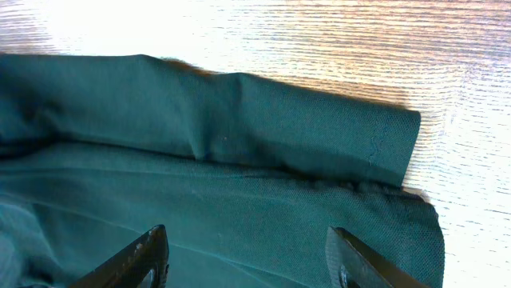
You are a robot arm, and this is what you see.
Query: Distance of the dark green corduroy garment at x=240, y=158 from the gripper fingertips? In cm, please. Round it. Leave out the unit.
Result: 9
